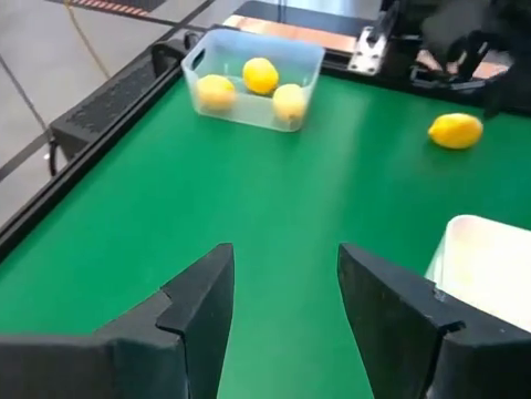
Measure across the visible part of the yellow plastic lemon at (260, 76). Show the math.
Real size ≈ 5.8 cm
Endpoints: (242, 76), (278, 76)
Size in the image = 278 - 242 = 36 px
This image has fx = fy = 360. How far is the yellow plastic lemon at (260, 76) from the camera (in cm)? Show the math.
Distance from the camera = focal length × real size / size in the image = 360 × 5.8 / 36 = 58.0 cm
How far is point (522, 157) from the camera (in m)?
0.526
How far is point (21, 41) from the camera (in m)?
2.582
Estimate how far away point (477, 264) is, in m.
0.365
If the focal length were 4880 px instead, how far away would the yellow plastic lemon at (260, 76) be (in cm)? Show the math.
Distance from the camera = focal length × real size / size in the image = 4880 × 5.8 / 36 = 786.2 cm
